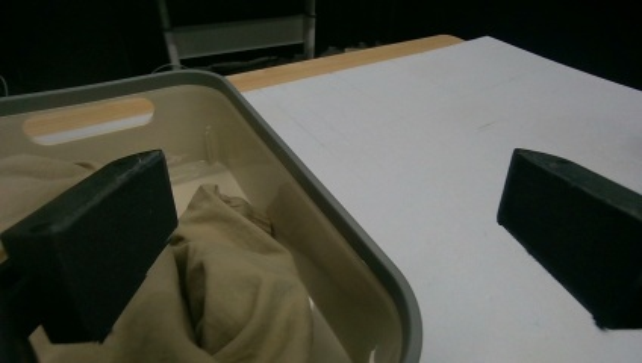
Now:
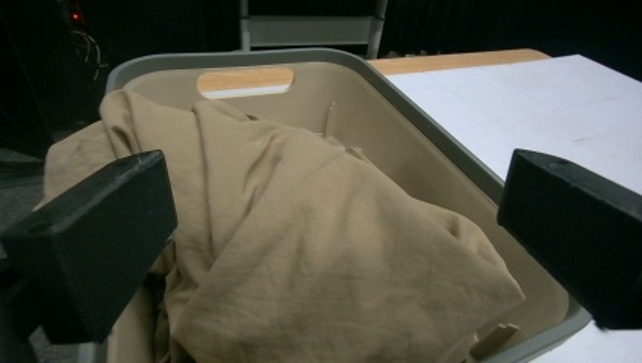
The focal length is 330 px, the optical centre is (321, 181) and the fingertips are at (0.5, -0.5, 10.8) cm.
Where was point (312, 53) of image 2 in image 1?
[168, 78]
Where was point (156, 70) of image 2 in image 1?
out of view
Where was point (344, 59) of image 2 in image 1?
[205, 80]
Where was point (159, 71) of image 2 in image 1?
out of view
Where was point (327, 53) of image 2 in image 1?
[185, 75]
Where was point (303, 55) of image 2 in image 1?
[157, 81]
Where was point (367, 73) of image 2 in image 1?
[228, 93]
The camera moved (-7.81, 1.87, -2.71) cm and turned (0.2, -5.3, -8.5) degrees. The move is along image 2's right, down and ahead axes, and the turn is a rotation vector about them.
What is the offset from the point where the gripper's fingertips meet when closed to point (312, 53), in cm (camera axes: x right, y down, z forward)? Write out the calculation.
Match in image 1: (168, 78)
Lens distortion: small
Corrected for the turn = (168, 78) rotated by (-0.2, 5.3, 8.5) degrees = (220, 64)
Parallax in x = 220 − 312 = -92 px
Pixels from centre = 220 − 321 = -101 px
Depth = (focal length × move right − pixels from centre × move ahead) ÷ parallax = (330 × (-7.81) − (-101) × (-2.71)) ÷ (-92) = (-2577.3 − 273.71) ÷ (-92) = -2851.01 ÷ (-92) = 31.0 cm
Right of the camera = (x − centre x) × depth ÷ focal length = (312 − 321) × 31.0 ÷ 330 = -0.8 cm
Down from the camera = (y − centre y) × depth ÷ focal length = (53 − 181) × 31.0 ÷ 330 = -12.0 cm
Offset = (right, down, depth) − fingertips = (-0.8, -12.0, 31.0) − (0.5, -0.5, 10.8) = (-1.3, -11.5, 20.2) cm
Between the fingers? no
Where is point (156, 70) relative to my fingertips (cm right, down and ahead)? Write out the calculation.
Match in image 1: out of view, so can't triangulate
Estimated depth ≈ 27.3 cm
Right of the camera = (x − centre x) × depth ÷ focal length = (156 − 321) × 27.3 ÷ 330 = -13.7 cm
Down from the camera = (y − centre y) × depth ÷ focal length = (70 − 181) × 27.3 ÷ 330 = -9.2 cm
Offset = (right, down, depth) − fingertips = (-13.7, -9.2, 27.3) − (0.5, -0.5, 10.8) = (-14.2, -8.7, 16.5) cm
Between the fingers? no
